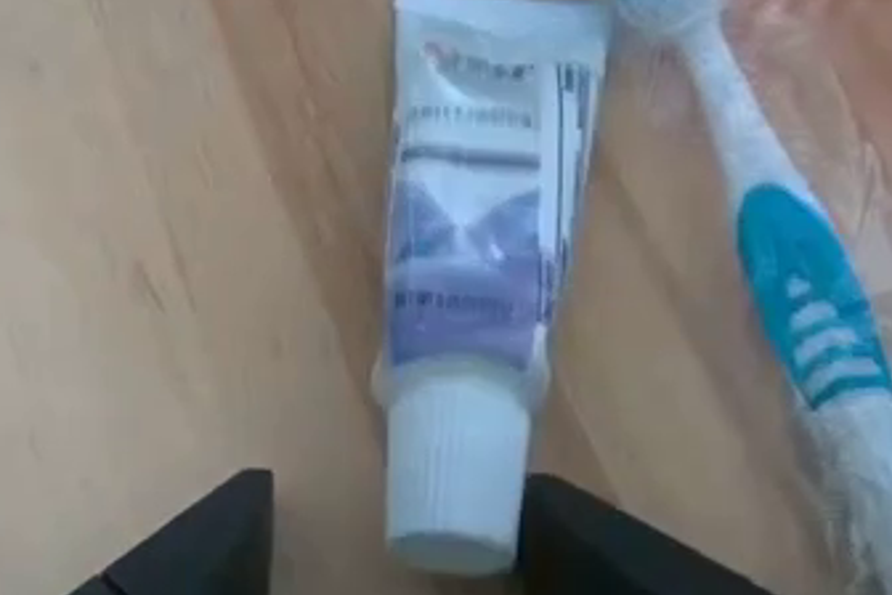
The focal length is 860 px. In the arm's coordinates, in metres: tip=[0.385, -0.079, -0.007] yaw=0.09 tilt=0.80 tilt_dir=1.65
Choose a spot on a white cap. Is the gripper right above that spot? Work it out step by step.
White cap: at (460, 421)
Going straight down, the gripper lands at: (416, 500)
Error right in the picture ≈ 0.004 m
Error up in the picture ≈ 0.005 m
Picture right, in the arm's axes = (cos(yaw), sin(yaw)) = (cos(0.09), sin(0.09)) = (0.996, 0.090)
Picture up, in the arm's axes = (-sin(yaw), cos(yaw)) = (-0.090, 0.996)
Move = error right · picture right + error up · picture up = 0.004 · (0.996, 0.090) + 0.005 · (-0.090, 0.996) = (0.004, 0.005) m
New position = tip + move = (0.385, -0.079) + (0.004, 0.005) = (0.389, -0.074) m
Distance to move = √(0.004² + 0.005²) = 0.006 m
Lined up (within 0.02 m)? 0.006 < 0.02, so yes
